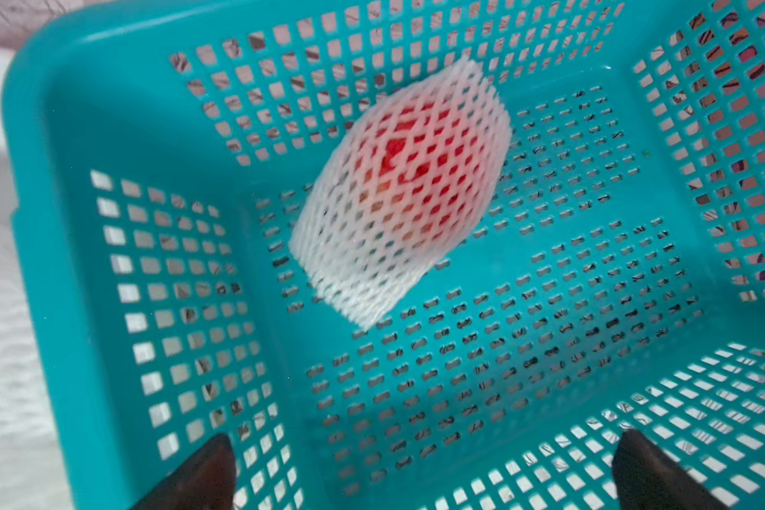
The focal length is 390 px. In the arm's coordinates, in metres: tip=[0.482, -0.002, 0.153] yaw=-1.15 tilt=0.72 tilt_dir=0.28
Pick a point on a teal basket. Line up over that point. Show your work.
Teal basket: pixel (710, 279)
Going straight down, the gripper lands at: (398, 391)
Error right in the image ≈ 0.210 m
Error up in the image ≈ 0.065 m
Image right, in the arm's axes = (cos(yaw), sin(yaw)) = (cos(-1.15), sin(-1.15)) = (0.408, -0.913)
Image up, in the arm's axes = (-sin(yaw), cos(yaw)) = (0.913, 0.408)
Move = error right × image right + error up × image up = 0.210 × (0.408, -0.913) + 0.065 × (0.913, 0.408) = (0.145, -0.165) m
New position = tip + move = (0.482, -0.002) + (0.145, -0.165) = (0.627, -0.167) m
Distance to move = √(0.145² + (-0.165)²) = 0.220 m
Lined up before moving (within 0.02 m)? 0.220 ≥ 0.02, so no
